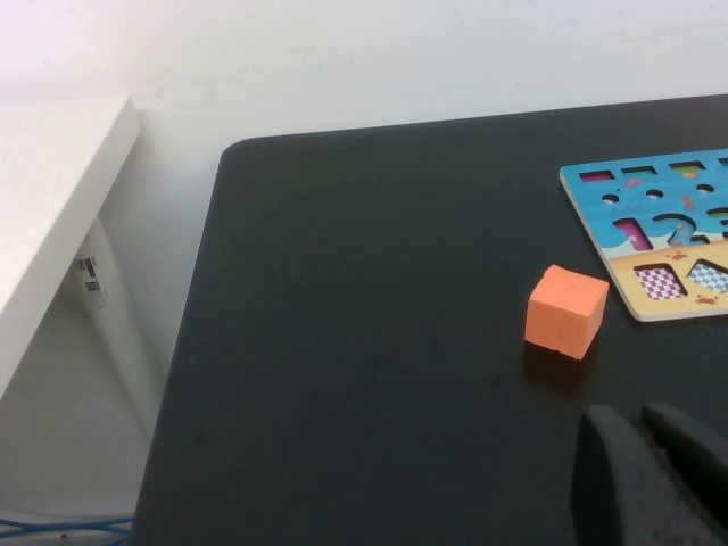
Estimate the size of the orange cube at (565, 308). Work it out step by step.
Actual span ~ 4.8 cm
Opposite edges: (553, 348), (576, 274)
Apparent span = sqrt((576 - 553)**2 + (348 - 274)**2) = 77 px
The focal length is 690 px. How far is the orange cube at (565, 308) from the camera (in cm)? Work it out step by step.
Depth = focal length * actual span / apparent span = 690 * 4.8 / 77 = 43.0 cm
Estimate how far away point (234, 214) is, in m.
0.572
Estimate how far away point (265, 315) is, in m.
0.472
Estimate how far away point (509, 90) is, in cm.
67.6
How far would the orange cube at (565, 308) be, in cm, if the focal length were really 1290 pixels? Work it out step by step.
Depth = focal length * actual span / apparent span = 1290 * 4.8 / 77 = 80.4 cm
